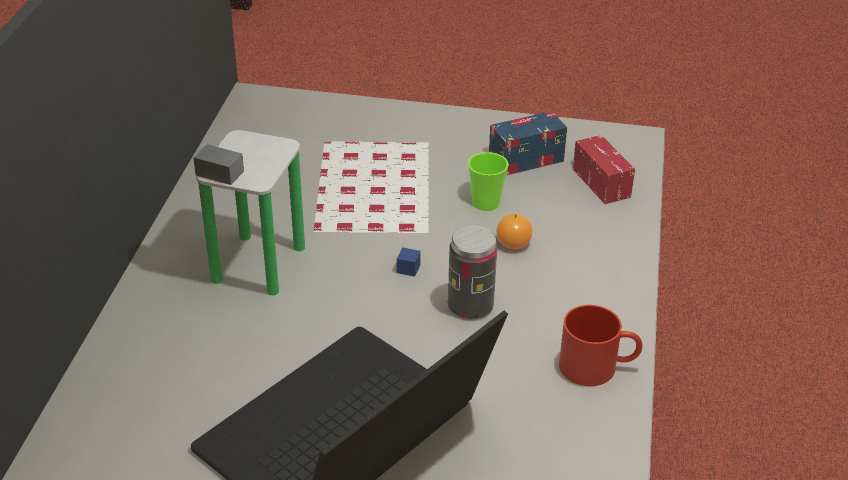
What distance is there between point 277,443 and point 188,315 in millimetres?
343

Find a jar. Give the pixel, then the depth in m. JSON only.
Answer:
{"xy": [472, 272], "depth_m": 1.941}

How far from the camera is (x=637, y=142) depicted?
243.5 cm

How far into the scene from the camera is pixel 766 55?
395.1 cm

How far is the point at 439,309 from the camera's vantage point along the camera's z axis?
203.0cm

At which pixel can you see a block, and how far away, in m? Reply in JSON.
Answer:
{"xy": [218, 164], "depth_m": 1.908}

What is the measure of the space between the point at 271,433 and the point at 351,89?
2.11m

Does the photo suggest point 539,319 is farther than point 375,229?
No

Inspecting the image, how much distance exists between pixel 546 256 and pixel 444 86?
171.6 cm

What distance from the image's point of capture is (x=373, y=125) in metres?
2.47

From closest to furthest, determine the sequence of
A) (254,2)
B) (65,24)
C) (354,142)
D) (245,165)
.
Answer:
(65,24) < (245,165) < (354,142) < (254,2)

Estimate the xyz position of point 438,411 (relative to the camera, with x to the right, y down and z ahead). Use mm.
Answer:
(21, 251, 1756)

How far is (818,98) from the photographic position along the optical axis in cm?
374.4

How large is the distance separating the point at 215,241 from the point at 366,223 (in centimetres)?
31.4

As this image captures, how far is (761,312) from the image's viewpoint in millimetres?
2955

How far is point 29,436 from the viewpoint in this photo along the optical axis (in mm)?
1797

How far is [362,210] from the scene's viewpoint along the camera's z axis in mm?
2245

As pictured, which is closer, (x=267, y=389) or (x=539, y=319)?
(x=267, y=389)

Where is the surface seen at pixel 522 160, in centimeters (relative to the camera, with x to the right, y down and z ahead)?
(19.2, -15.5, 233.2)
